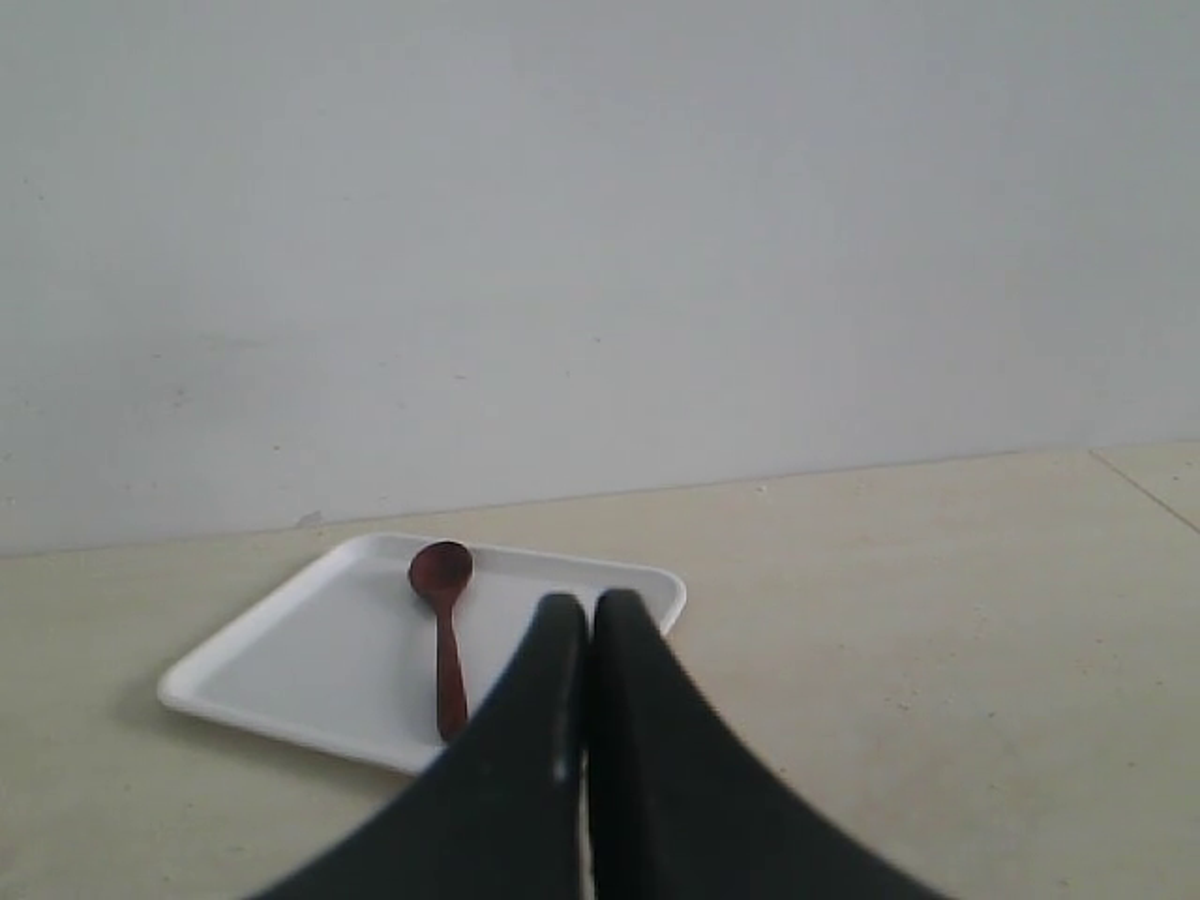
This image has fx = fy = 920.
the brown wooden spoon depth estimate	60 cm
